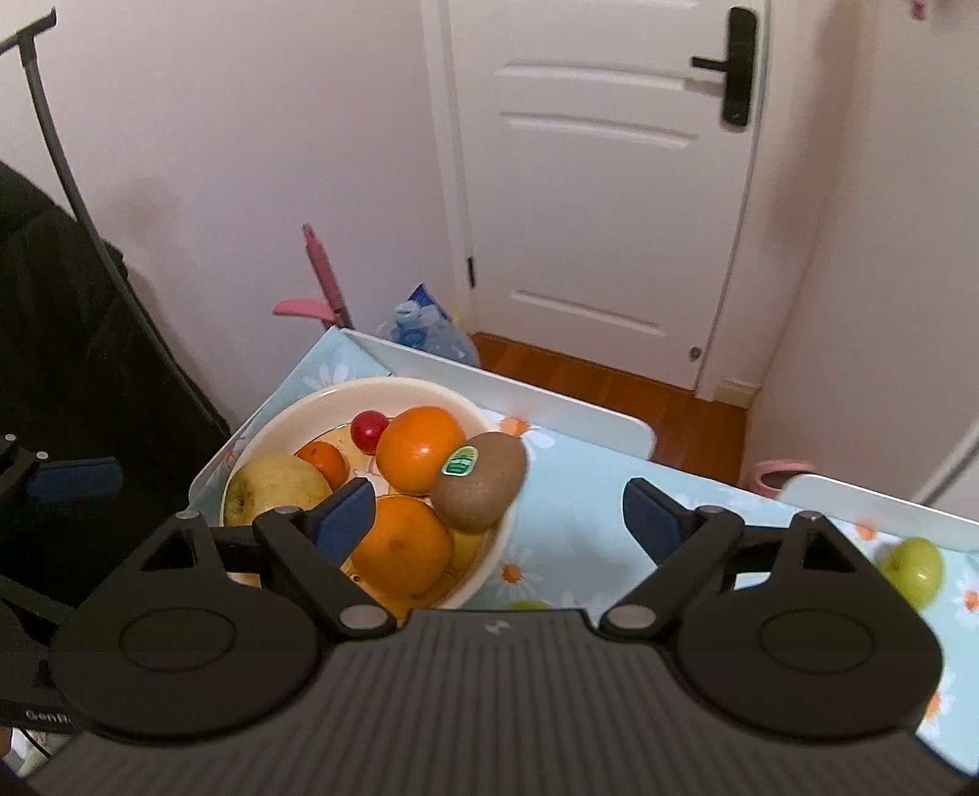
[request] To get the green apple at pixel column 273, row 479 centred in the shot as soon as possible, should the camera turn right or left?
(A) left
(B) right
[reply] A
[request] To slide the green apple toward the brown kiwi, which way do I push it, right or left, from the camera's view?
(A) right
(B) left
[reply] A
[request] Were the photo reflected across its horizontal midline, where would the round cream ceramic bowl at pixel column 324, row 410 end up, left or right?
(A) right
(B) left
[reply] B
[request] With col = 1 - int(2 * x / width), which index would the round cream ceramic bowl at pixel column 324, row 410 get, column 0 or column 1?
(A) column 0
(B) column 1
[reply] B
